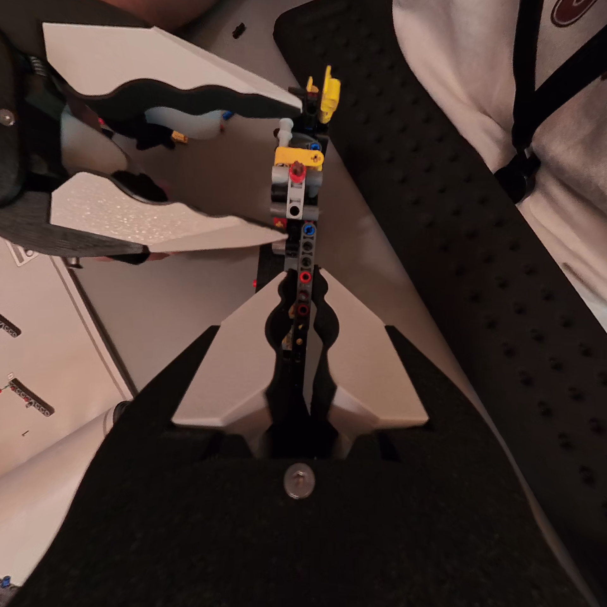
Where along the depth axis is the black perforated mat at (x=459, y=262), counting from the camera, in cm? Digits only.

19.4

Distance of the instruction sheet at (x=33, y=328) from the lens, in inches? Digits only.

8.4

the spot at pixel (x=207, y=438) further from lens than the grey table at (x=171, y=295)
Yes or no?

no

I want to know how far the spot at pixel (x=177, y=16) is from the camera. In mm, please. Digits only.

257

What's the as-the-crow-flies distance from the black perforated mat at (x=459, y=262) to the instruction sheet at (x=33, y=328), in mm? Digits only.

350

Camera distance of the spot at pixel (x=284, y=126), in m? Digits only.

0.125

